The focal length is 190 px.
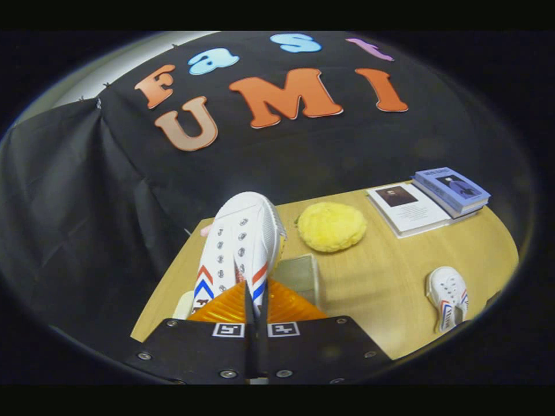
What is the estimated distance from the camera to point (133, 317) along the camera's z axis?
1.956 ft

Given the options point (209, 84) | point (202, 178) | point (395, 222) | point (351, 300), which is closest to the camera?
point (351, 300)

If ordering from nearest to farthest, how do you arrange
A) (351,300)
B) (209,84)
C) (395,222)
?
1. (351,300)
2. (395,222)
3. (209,84)

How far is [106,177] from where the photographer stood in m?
0.641

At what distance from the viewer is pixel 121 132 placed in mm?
639

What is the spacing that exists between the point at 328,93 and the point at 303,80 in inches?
4.06

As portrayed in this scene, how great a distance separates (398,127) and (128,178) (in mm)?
1269

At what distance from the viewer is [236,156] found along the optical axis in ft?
2.346

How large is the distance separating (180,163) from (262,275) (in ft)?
2.629

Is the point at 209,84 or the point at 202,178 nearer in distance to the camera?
the point at 209,84

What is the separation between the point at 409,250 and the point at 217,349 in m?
0.461

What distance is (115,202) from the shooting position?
690 mm

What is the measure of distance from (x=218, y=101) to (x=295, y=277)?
0.702 m

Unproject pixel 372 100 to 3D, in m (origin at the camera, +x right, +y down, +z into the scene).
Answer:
(0.360, -0.454, 0.522)

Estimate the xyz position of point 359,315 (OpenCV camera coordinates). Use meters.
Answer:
(0.154, 0.216, 0.264)

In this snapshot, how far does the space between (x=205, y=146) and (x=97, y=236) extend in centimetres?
69.0

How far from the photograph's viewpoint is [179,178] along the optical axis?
2.602 ft

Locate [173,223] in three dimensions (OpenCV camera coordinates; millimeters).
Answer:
(-603, 99, 979)

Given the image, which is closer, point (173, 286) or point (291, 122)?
point (173, 286)

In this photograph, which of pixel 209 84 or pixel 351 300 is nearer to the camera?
pixel 351 300

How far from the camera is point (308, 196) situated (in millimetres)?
788

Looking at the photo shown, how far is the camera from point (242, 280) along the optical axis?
0.133 metres

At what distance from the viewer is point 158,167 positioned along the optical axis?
76.4 cm
